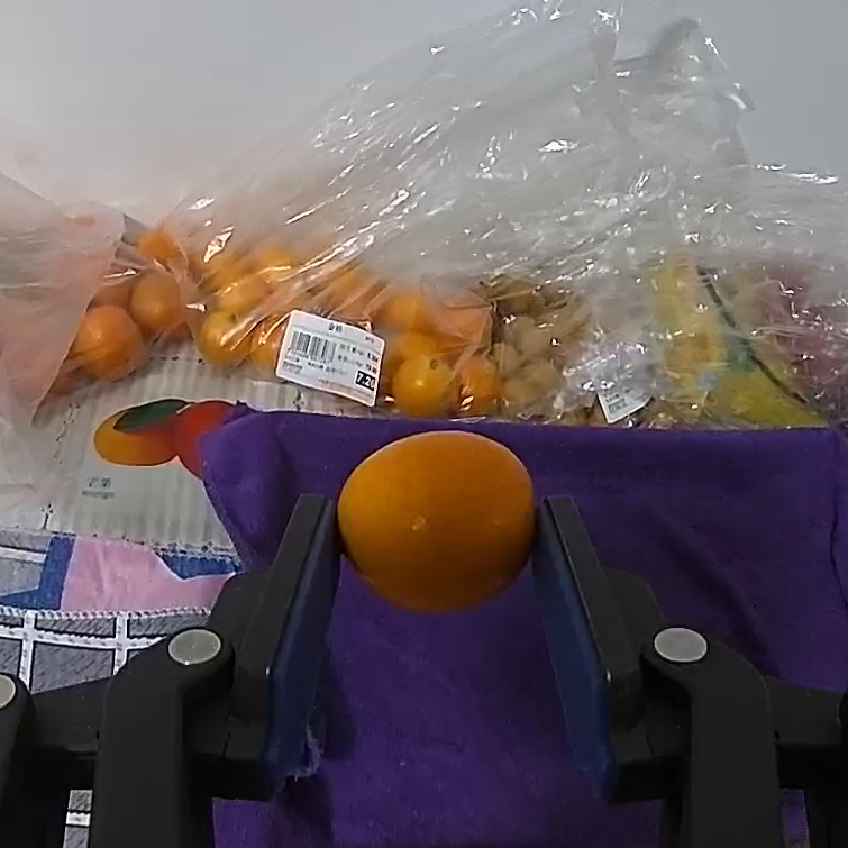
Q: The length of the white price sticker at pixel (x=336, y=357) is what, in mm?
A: 53 millimetres, roughly.
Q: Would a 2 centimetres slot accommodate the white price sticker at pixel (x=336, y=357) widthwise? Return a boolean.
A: false
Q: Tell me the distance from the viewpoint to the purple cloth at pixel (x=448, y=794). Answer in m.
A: Estimated at 0.224 metres.
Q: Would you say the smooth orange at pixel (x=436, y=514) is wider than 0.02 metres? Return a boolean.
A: true
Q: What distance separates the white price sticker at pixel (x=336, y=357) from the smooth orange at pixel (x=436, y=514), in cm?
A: Somewhere around 25.0 centimetres.
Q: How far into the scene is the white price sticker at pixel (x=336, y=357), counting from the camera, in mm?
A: Somewhere near 350 millimetres.
